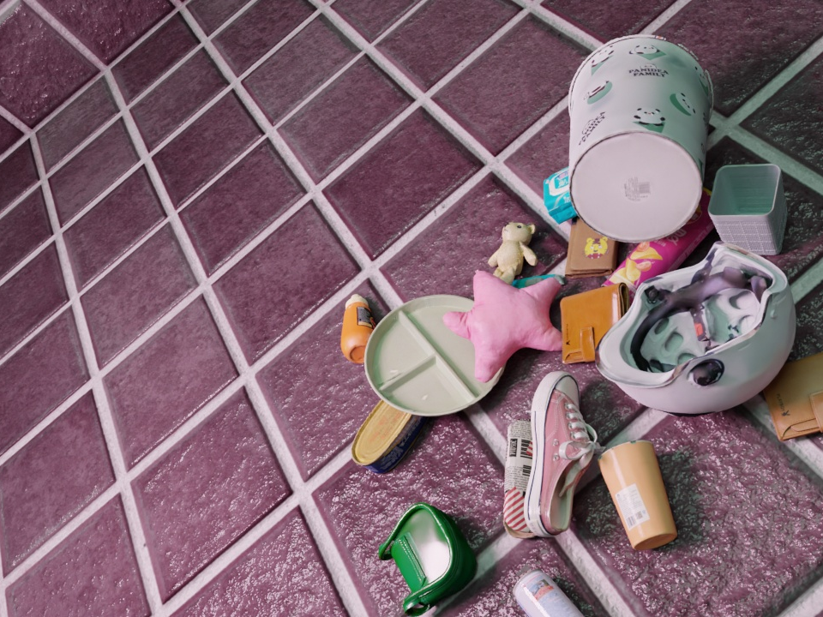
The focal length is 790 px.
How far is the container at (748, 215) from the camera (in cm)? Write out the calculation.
Opposite edges: (757, 163), (757, 254)
Real span parallel to the image plane ≈ 13.1 cm
Apparent span = 254 - 163 = 91 px
Depth = focal length · real span / apparent span = 790 · 13.1 / 91 = 113.7 cm
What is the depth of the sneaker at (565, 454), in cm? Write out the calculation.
Opposite edges: (565, 371), (554, 536)
Real span parallel to the image plane ≈ 22.3 cm
Apparent span = √((565 - 554)² + (536 - 371)²) = 165 px
Depth = focal length · real span / apparent span = 790 · 22.3 / 165 = 106.8 cm
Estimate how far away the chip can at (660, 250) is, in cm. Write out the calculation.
Opposite edges: (603, 286), (710, 197)
Real span parallel to the image plane ≈ 20.9 cm
Apparent span = √((710 - 603)² + (286 - 197)²) = 139 px
Depth = focal length · real span / apparent span = 790 · 20.9 / 139 = 118.8 cm
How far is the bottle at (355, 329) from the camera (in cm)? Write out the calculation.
Opposite edges: (363, 296), (352, 362)
Real span parallel to the image plane ≈ 11.9 cm
Apparent span = √((363 - 352)² + (362 - 296)²) = 67 px
Depth = focal length · real span / apparent span = 790 · 11.9 / 67 = 140.3 cm
